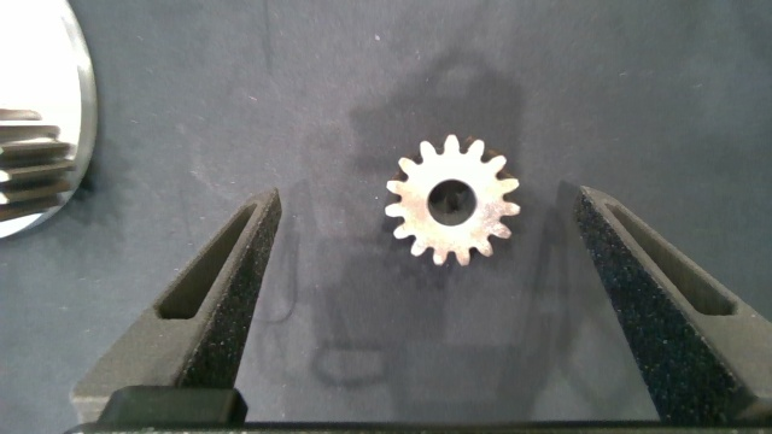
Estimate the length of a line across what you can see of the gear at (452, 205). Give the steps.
Physical size ≈ 3.7 cm
Edge pixels: (452, 135), (452, 251)
Size in the image = 251 - 135 = 116 px
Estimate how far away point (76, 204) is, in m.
0.165
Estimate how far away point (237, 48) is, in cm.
14.1
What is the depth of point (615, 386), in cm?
15.9
